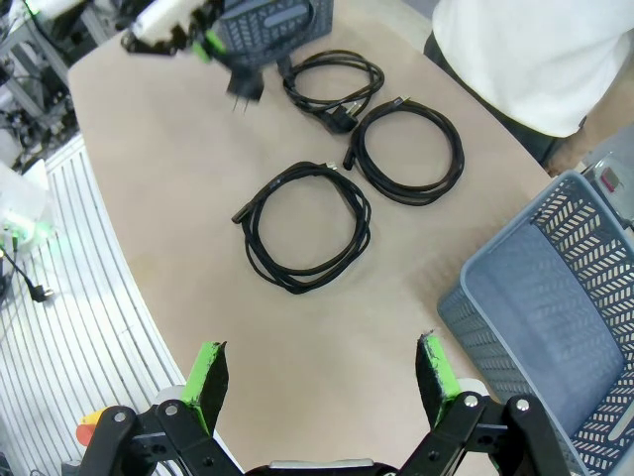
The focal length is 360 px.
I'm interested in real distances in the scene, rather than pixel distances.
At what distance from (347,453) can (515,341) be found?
0.250 metres

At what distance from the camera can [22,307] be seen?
587mm

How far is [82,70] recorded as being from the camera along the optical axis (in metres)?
0.620

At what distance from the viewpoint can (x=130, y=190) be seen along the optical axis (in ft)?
1.639

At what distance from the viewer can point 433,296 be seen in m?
0.426

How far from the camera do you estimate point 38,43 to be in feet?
3.468

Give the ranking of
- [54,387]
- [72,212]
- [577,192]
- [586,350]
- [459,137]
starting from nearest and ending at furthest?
[577,192] < [586,350] < [459,137] < [54,387] < [72,212]

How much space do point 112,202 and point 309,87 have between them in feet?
1.198

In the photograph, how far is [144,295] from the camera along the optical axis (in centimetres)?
44.3

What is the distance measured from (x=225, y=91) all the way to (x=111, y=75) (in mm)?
291

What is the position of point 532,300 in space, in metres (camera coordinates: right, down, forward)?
(0.285, 0.074, 0.413)

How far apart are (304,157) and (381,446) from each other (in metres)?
0.394

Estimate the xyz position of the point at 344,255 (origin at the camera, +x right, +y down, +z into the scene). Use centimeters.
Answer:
(3.2, 1.2, 42.9)

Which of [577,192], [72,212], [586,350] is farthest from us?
[72,212]

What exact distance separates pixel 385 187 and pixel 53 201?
0.729 metres

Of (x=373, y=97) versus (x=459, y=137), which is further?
(x=373, y=97)

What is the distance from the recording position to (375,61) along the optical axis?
1.848 ft

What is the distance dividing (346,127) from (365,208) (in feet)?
0.439

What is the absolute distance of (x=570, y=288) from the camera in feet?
1.357

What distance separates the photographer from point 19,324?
57.4cm

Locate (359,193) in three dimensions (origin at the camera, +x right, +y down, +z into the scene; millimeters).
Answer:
(53, -65, 450)

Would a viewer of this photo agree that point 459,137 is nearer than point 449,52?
Yes

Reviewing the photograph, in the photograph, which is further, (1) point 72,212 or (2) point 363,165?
(1) point 72,212
